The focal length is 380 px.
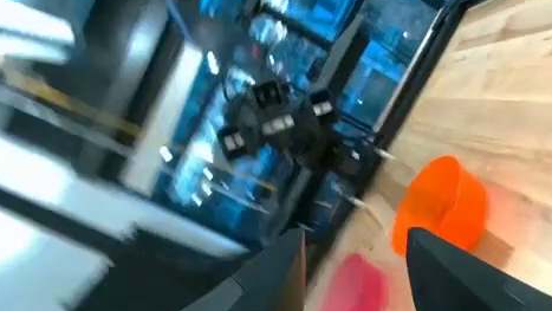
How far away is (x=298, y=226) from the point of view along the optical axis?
1.157 metres

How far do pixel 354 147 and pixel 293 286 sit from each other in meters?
0.732

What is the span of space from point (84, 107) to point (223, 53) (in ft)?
9.180

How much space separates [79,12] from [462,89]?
11.514 feet

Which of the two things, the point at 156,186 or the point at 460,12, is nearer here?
the point at 460,12

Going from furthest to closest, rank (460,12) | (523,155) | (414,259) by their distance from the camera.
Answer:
(460,12)
(523,155)
(414,259)

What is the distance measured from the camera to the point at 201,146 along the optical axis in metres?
3.753

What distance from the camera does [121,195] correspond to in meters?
3.861

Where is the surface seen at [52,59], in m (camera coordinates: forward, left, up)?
(3.229, 1.716, 0.736)

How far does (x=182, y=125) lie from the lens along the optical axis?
3.735 m

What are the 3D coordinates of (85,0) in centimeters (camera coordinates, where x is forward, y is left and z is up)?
(336.0, 152.0, 124.5)

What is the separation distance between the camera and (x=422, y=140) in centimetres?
61.1

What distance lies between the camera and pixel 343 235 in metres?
0.759

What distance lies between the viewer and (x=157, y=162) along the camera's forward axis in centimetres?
377.9

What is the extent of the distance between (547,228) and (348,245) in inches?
17.83

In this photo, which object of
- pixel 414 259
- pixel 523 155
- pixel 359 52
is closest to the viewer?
pixel 414 259

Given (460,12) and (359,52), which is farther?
(359,52)

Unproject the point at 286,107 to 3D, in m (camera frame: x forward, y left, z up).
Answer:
(0.619, -0.019, 0.077)

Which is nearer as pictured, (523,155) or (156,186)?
(523,155)

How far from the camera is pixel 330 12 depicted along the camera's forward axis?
3.500 meters

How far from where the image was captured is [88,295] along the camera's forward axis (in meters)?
3.234

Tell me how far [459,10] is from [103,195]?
3723mm

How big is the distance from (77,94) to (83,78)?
0.489 feet
